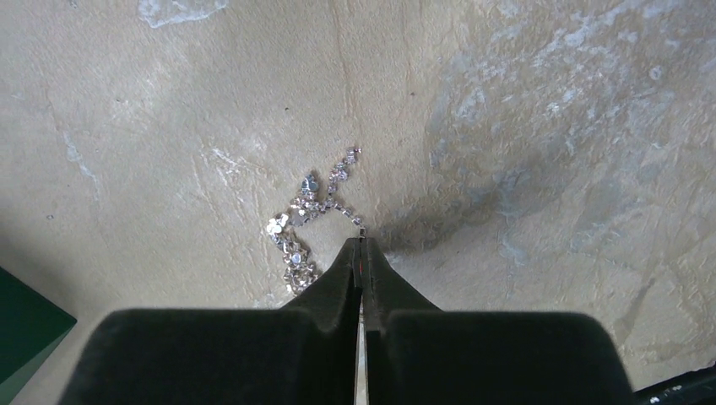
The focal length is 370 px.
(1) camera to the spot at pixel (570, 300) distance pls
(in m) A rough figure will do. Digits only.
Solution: 0.15
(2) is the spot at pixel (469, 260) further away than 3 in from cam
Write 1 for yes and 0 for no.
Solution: 1
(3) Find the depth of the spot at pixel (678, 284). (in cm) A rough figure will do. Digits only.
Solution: 15
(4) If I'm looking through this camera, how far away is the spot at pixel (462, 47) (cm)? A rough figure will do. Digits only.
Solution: 12
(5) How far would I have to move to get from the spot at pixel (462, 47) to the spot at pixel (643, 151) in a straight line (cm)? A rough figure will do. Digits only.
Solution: 7
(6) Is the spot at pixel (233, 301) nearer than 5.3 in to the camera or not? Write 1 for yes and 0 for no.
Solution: 0
